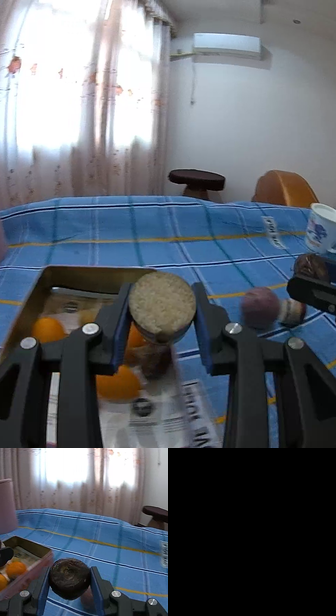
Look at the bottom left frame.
[request] The dark brown round fruit at 69,580 width in cm? Number only.
[reply] 3.8
[request] Which of the dark brown round fruit at 69,580 and the tray at 35,548 is the camera farther from?
[reply] tray
[request] Find the distance between the tray at 35,548 and the dark brown round fruit at 69,580. (in cm) Number only.
[reply] 22.9
